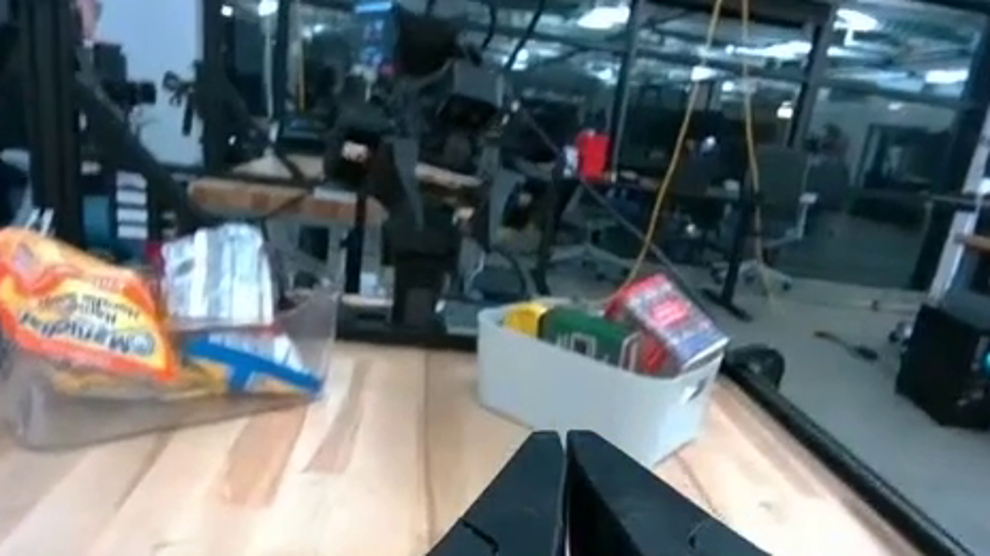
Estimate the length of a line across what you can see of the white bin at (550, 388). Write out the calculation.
Real span: about 19.8 cm
Edge pixels: (479, 366), (703, 414)
Apparent span = sqrt((703 - 479)^2 + (414 - 366)^2) = 229 px
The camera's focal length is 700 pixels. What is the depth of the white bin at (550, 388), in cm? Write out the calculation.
Depth = focal length * real span / apparent span = 700 * 19.8 / 229 = 60.5 cm
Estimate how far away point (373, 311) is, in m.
0.80
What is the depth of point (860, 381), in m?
3.69
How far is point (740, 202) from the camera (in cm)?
450.5
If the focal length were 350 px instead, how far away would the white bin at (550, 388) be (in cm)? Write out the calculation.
Depth = focal length * real span / apparent span = 350 * 19.8 / 229 = 30.3 cm
